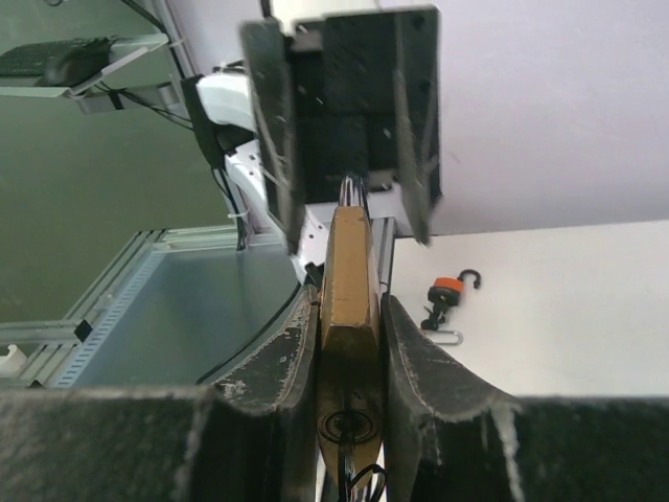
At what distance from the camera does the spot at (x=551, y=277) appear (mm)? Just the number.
660

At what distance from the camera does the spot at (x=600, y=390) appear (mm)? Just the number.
501

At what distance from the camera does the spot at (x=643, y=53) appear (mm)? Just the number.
625

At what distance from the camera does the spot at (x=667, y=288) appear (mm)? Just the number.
595

